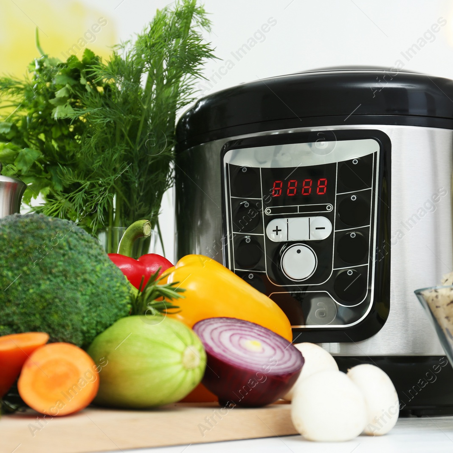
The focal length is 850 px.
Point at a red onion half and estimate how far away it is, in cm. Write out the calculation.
Position in the image: (247, 361)
Opposite edges: (192, 329), (290, 386)
Size in the image = sqrt((290 - 192)^2 + (386 - 329)^2) = 113 px
Real size ≈ 7.5 cm
Distance = focal length * real size / size in the image = 850 * 7.5 / 113 = 56.4 cm
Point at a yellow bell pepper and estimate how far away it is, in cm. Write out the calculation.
Position in the image: (222, 296)
Opposite edges: (164, 272), (291, 325)
Size in the image = sqrt((291 - 164)^2 + (325 - 272)^2) = 138 px
Real size ≈ 10.6 cm
Distance = focal length * real size / size in the image = 850 * 10.6 / 138 = 65.3 cm
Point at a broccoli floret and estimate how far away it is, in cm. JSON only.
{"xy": [29, 281], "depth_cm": 55.6}
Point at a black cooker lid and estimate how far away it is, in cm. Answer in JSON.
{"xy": [351, 105], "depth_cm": 67.0}
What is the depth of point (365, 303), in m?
0.66
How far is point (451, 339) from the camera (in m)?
0.57
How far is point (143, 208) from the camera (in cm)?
82.1
